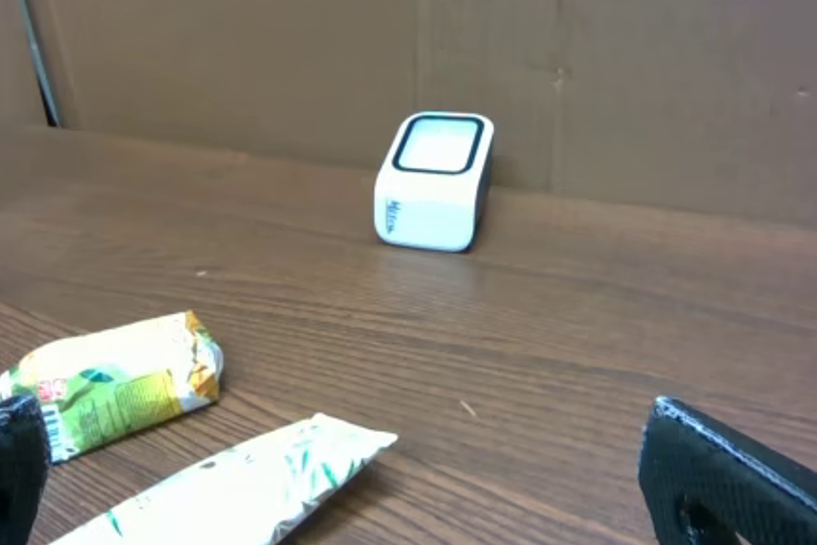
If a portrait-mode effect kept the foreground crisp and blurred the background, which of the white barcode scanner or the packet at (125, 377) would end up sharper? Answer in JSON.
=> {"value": "the packet"}
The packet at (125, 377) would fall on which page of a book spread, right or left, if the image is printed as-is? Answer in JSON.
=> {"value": "left"}
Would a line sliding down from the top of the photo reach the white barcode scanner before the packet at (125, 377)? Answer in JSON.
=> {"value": "yes"}
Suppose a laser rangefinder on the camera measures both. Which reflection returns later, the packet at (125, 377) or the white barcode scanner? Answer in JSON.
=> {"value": "the white barcode scanner"}
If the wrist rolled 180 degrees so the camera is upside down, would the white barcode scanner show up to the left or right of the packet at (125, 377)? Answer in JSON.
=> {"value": "left"}
